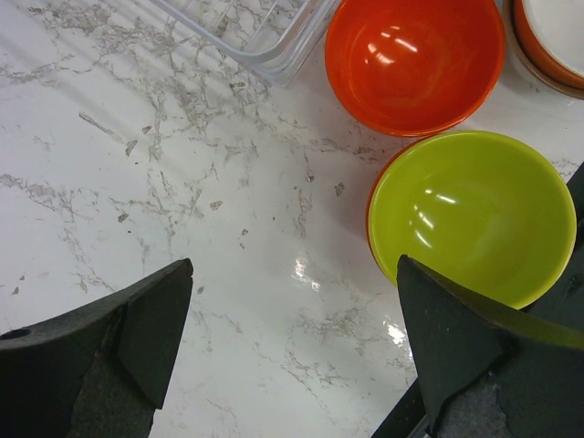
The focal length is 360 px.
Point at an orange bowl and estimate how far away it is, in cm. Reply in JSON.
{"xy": [414, 66], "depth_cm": 25.8}
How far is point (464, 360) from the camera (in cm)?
8.8
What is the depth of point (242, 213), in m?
0.299
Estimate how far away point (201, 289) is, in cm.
30.5
